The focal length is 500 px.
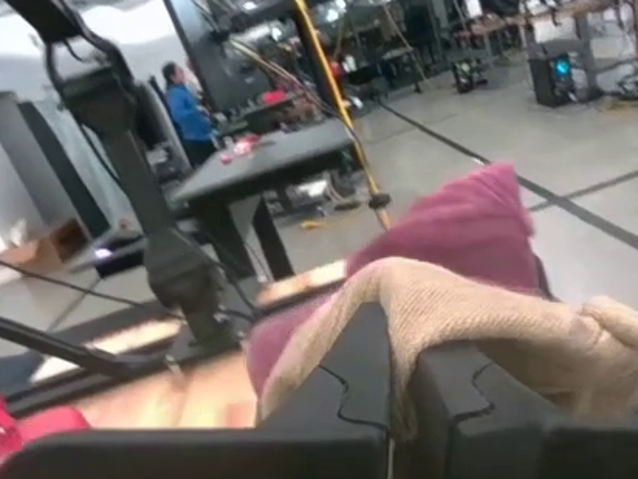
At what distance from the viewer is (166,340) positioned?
2.613 ft

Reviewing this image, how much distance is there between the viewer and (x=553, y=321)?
0.090 metres

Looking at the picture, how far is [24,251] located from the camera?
220.84 inches

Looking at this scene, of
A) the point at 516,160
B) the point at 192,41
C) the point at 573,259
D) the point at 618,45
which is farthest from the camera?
the point at 618,45

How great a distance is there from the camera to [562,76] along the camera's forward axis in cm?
485.7

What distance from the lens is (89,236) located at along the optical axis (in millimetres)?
5920

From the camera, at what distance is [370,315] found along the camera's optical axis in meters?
0.096

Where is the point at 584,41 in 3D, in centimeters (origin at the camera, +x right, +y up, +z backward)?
(262.1, 195.4, -480.5)

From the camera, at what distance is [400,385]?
0.085 meters

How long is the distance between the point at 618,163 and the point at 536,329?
3.598 m

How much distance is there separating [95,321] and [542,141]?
3.689m

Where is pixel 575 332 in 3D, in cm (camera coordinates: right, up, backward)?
(4.8, -1.7, -9.2)

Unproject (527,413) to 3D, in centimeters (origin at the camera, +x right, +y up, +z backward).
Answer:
(2.5, -2.1, -6.0)

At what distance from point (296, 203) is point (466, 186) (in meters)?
3.911

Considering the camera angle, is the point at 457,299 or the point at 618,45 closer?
the point at 457,299

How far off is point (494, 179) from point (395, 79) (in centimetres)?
669.6

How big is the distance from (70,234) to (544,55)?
5.645m

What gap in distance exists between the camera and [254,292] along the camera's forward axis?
0.850 m

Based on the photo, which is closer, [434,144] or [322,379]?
[322,379]

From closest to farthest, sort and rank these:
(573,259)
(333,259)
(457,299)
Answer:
(457,299), (573,259), (333,259)

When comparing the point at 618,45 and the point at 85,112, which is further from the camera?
the point at 618,45

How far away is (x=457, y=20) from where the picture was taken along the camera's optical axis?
610.3 cm

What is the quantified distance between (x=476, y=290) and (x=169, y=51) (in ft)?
19.688
